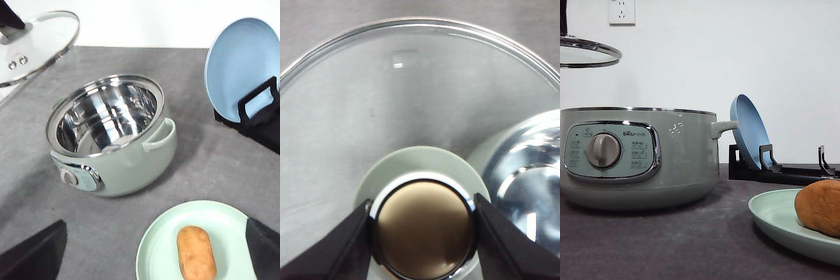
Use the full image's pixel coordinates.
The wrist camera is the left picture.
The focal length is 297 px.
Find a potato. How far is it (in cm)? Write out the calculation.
Pixel: (195, 256)
Endpoints: (179, 259), (212, 252)
Apparent size = sqrt((212 - 179)**2 + (259 - 252)**2) = 34 px
Physical size ~ 4.9 cm
Depth = focal length * physical size / apparent size = 297 * 4.9 / 34 = 42.8 cm
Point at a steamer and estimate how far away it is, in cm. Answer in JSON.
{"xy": [110, 131], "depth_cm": 66.3}
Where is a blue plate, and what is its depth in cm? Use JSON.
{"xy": [243, 63], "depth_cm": 61.6}
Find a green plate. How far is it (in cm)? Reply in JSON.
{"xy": [161, 263], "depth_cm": 47.8}
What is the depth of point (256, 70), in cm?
63.0
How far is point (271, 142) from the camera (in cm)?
57.7
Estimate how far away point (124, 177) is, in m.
0.531
